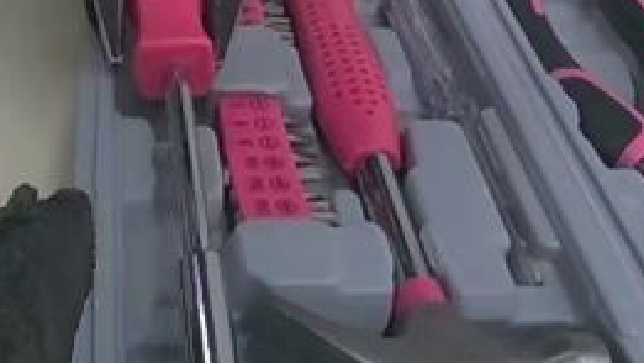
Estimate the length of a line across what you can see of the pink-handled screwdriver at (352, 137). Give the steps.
Real size ≈ 2.0 cm
Opposite edges: (326, 145), (399, 124)
Size in pixels = sqrt((399 - 326)^2 + (145 - 124)^2) = 76 px
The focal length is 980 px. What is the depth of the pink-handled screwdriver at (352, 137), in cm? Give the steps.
Distance from the camera = focal length * real size / size in pixels = 980 * 2.0 / 76 = 25.8 cm
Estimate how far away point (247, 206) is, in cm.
22.1
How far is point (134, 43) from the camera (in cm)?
24.0
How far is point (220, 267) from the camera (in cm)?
20.5
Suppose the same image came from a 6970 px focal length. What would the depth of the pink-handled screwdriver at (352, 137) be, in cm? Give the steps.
Distance from the camera = focal length * real size / size in pixels = 6970 * 2.0 / 76 = 183.4 cm
